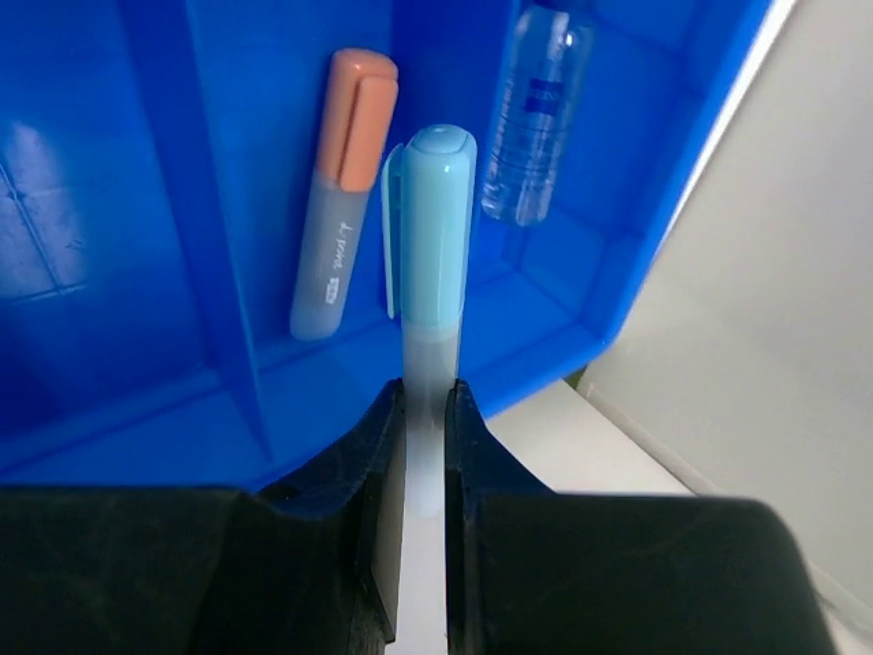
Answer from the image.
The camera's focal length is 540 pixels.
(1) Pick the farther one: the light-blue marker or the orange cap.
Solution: The orange cap
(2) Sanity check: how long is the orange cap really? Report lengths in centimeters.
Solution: 4.6 cm
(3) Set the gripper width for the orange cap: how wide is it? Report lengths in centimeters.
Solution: 2.1 cm
